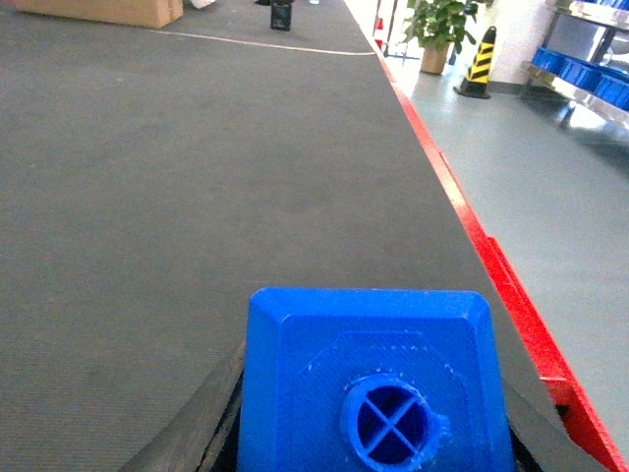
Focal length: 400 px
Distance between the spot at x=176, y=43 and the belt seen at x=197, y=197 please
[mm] 869 millimetres
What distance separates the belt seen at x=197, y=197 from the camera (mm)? 542 millimetres
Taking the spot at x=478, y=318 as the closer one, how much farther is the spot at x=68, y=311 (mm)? 295 millimetres
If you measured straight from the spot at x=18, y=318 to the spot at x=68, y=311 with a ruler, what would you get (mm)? 39 millimetres
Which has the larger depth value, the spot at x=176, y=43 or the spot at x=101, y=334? The spot at x=176, y=43
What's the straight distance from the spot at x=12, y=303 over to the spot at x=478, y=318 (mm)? 434 millimetres
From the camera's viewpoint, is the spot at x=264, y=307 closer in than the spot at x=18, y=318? Yep
